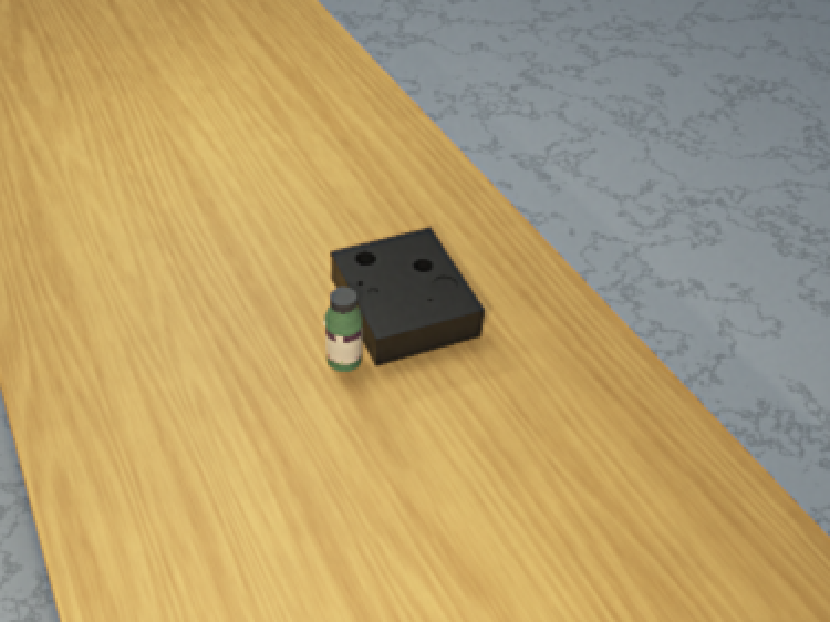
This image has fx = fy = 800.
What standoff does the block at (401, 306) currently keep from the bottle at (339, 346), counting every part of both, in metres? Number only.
0.009

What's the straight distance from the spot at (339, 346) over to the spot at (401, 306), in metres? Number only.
0.097

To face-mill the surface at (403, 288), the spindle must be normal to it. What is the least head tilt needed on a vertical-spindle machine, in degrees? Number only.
0

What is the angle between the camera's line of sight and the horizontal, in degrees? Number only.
45

